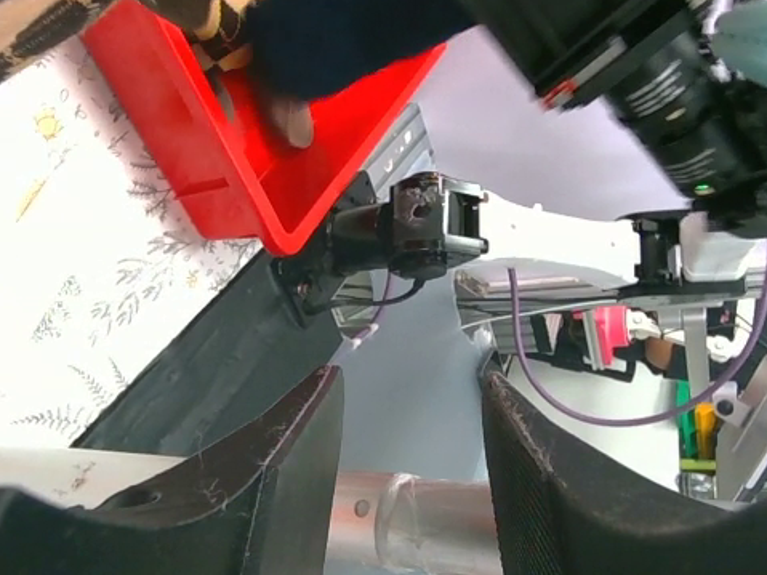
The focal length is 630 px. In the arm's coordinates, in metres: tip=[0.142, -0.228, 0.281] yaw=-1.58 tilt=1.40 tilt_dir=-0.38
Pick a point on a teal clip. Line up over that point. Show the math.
Teal clip: at (758, 36)
Going straight down, the gripper lands: left of the image
Gap right in the image: about 0.142 m
Gap up in the image: about 0.171 m
Image right, in the arm's axes = (cos(yaw), sin(yaw)) = (cos(-1.58), sin(-1.58)) = (-0.009, -1.000)
Image up, in the arm's axes = (-sin(yaw), cos(yaw)) = (1.000, -0.009)
Move = gap right * image right + gap up * image up = 0.142 * (-0.009, -1.000) + 0.171 * (1.000, -0.009) = (0.170, -0.144) m
Goal = tip + move = (0.142, -0.228) + (0.170, -0.144) = (0.312, -0.372) m
Length of the move = sqrt(0.170^2 + (-0.144)^2) = 0.223 m
Lined up before the move (within 0.02 m)? 0.223 >= 0.02, so no
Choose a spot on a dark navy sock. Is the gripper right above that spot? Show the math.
Dark navy sock: at (321, 36)
Going straight down, the gripper lands: left of the image
Gap right in the image: about 0.155 m
Gap up in the image: about 0.262 m
Image right, in the arm's axes = (cos(yaw), sin(yaw)) = (cos(-1.58), sin(-1.58)) = (-0.009, -1.000)
Image up, in the arm's axes = (-sin(yaw), cos(yaw)) = (1.000, -0.009)
Move = gap right * image right + gap up * image up = 0.155 * (-0.009, -1.000) + 0.262 * (1.000, -0.009) = (0.261, -0.157) m
Goal = tip + move = (0.142, -0.228) + (0.261, -0.157) = (0.403, -0.385) m
Length of the move = sqrt(0.261^2 + (-0.157)^2) = 0.305 m
Lined up (within 0.02 m)? 0.305 >= 0.02, so no
